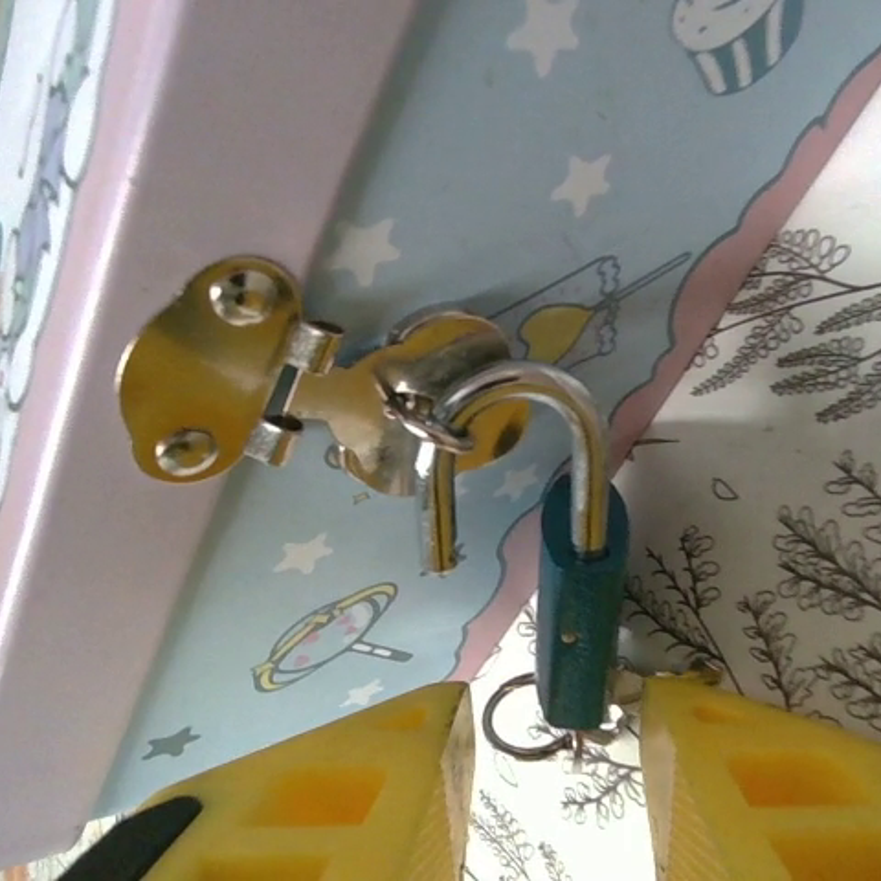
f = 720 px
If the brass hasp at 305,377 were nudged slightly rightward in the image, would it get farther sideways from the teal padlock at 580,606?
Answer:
No.
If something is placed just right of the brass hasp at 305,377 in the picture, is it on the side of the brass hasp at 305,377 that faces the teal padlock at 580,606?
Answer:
Yes.
